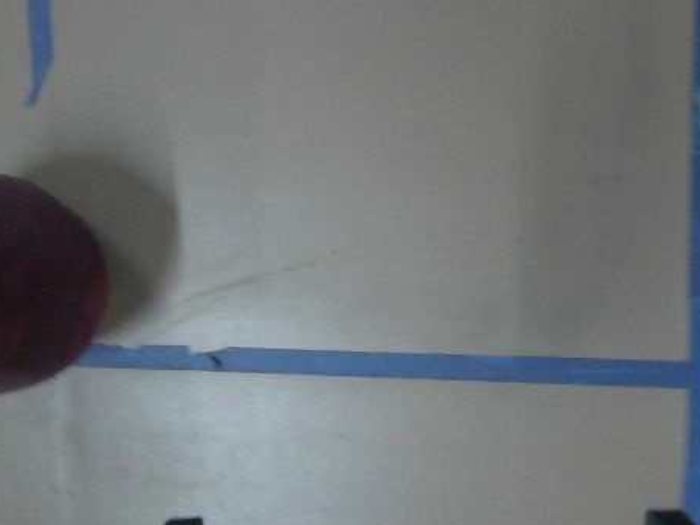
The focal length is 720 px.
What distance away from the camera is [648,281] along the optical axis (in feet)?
0.82

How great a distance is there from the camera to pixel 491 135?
0.837 feet

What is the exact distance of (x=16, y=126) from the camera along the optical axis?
0.29 meters

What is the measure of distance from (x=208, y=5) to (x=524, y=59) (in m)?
0.12

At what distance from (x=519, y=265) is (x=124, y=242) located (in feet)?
0.50

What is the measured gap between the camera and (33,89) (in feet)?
0.94

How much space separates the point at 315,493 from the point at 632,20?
209mm

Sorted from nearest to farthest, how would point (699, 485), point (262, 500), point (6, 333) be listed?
1. point (6, 333)
2. point (699, 485)
3. point (262, 500)

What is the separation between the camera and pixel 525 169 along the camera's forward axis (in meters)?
0.25

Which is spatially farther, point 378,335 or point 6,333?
point 378,335

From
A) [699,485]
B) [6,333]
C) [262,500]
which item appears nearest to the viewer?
[6,333]

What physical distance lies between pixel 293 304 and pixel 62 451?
0.396 feet

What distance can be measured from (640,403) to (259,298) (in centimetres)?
14.6

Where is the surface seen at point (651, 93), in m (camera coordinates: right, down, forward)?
(0.102, -0.057, 0.243)

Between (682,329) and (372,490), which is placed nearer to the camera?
(682,329)

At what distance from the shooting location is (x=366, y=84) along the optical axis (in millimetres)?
261

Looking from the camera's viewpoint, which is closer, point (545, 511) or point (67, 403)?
point (545, 511)

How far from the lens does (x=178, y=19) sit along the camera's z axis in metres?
0.27

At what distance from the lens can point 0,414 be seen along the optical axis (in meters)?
0.31

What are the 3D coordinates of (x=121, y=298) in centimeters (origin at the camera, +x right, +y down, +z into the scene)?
(-9.1, 1.4, 29.0)

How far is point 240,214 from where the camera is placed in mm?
276

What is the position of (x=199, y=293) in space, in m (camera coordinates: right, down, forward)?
(-0.059, 0.012, 0.284)

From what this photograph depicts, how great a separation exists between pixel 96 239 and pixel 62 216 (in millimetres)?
21
